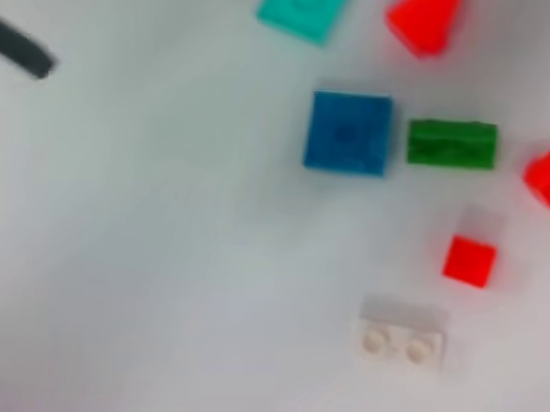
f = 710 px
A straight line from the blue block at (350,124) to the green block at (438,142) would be 3 centimeters long.
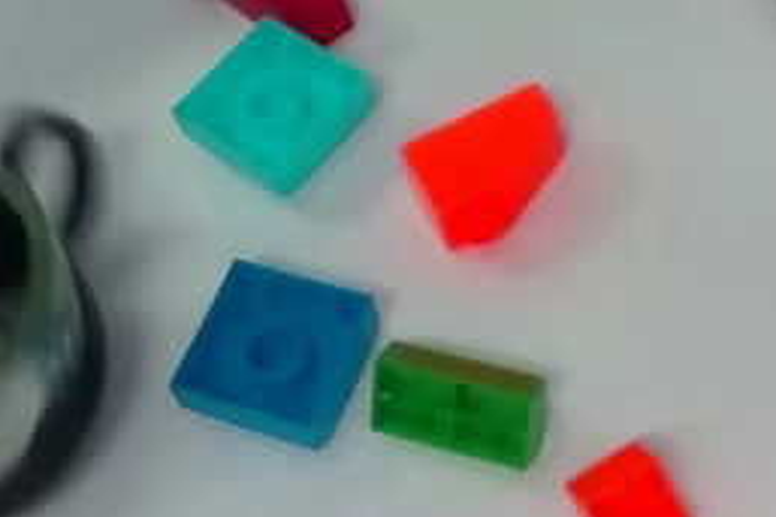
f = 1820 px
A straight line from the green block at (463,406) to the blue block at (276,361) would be 4 centimeters long.
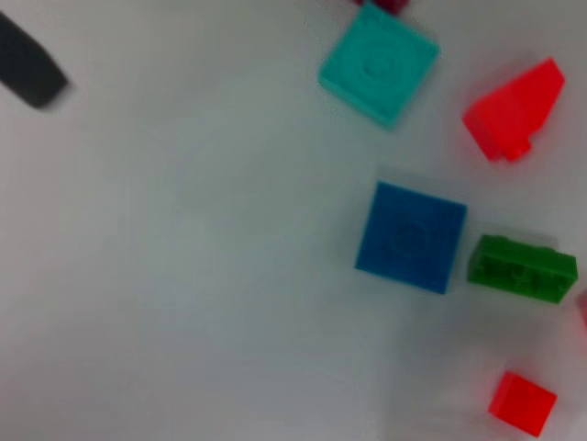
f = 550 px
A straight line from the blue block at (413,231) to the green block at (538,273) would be 4 centimeters long.
